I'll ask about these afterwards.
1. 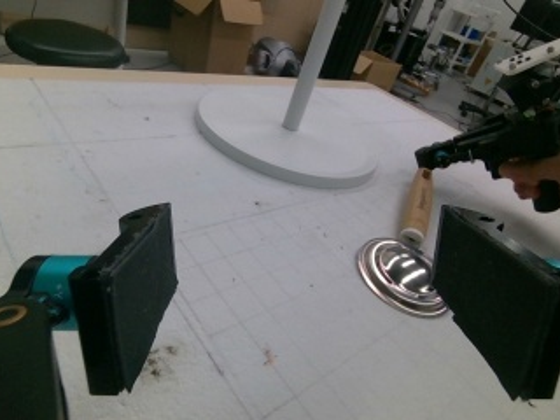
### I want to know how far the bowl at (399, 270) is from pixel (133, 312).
Roughly 0.250 meters

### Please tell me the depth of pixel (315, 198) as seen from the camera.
Roughly 0.342 meters

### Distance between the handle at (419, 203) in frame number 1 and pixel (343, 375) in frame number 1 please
Roughly 0.204 meters

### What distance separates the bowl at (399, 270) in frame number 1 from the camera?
Roughly 0.292 meters

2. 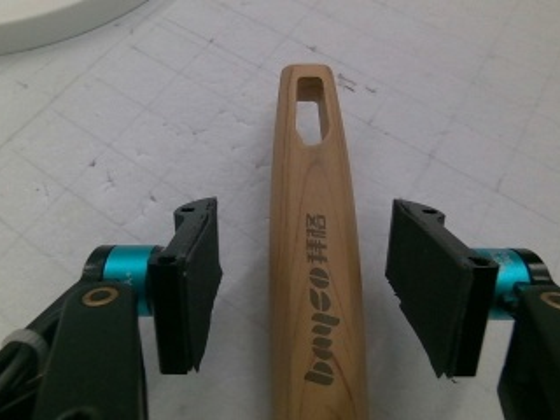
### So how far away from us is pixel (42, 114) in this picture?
Roughly 0.135 meters

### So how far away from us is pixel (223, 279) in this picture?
Roughly 0.113 meters

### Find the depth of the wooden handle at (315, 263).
Roughly 0.092 meters

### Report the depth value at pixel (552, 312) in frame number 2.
Roughly 0.064 meters

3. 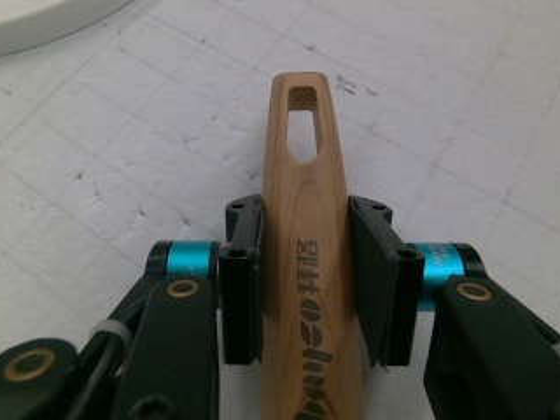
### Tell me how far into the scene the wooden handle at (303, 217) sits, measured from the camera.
Roughly 0.080 meters

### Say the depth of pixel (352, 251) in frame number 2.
Roughly 0.096 meters

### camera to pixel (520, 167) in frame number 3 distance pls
Roughly 0.126 meters

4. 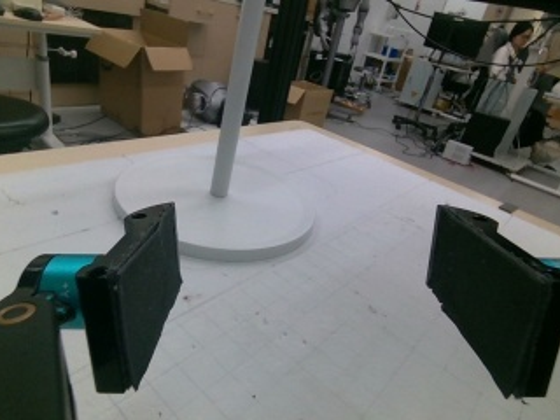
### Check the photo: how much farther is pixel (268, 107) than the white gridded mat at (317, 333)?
Roughly 1.298 meters

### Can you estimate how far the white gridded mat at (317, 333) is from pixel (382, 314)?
Roughly 0.064 meters

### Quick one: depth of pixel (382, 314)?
Roughly 0.305 meters

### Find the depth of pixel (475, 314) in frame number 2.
Roughly 0.070 meters

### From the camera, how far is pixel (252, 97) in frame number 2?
Roughly 0.141 meters

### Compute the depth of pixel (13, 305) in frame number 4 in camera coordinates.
Roughly 0.061 meters

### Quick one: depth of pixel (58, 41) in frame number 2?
Roughly 0.148 meters

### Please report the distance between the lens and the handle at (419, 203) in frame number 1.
Roughly 0.357 meters

